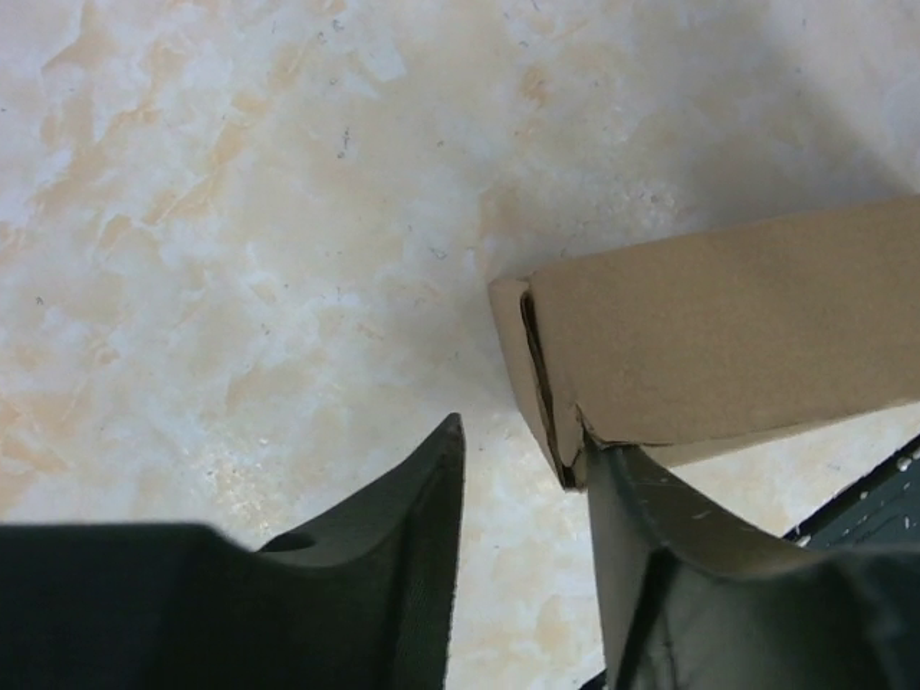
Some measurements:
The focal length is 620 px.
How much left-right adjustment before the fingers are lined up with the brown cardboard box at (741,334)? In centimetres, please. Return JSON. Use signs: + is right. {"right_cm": 5}
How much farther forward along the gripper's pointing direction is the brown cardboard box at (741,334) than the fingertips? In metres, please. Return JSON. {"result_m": 0.01}
